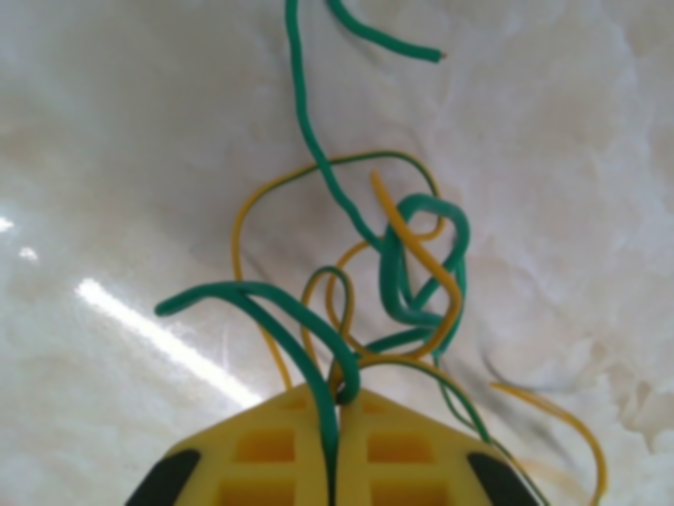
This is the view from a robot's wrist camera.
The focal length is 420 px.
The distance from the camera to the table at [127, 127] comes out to 10 cm.
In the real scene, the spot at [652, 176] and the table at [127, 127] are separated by 17 cm, point to point.
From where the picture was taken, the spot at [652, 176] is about 14 cm away.
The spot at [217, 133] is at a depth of 11 cm.
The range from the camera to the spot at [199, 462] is 6 cm.
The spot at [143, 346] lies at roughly 12 cm from the camera.
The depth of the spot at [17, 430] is 12 cm.
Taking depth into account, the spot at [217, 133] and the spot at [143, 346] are 6 cm apart.
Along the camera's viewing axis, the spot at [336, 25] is 11 cm out.
